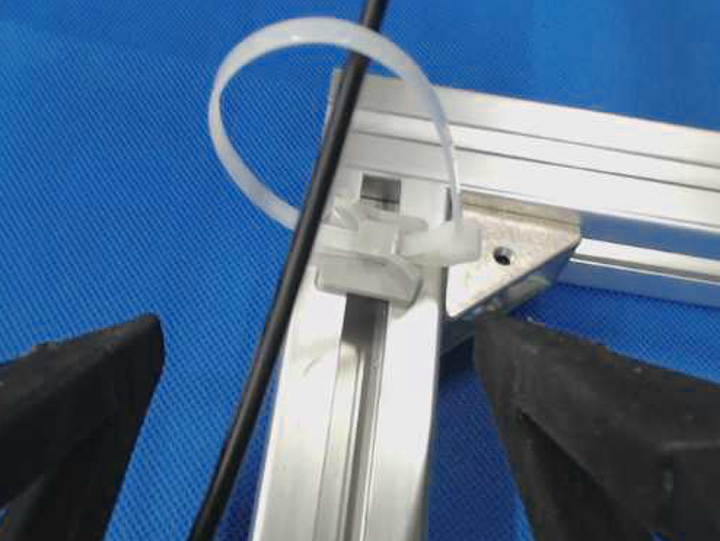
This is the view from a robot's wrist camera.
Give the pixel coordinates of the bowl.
No bowl in view, so I can't say.
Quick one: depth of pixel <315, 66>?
25.1 centimeters
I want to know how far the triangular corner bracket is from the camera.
19.9 centimeters
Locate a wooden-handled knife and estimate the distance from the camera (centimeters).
I can't tell, because I don't see any wooden-handled knife.
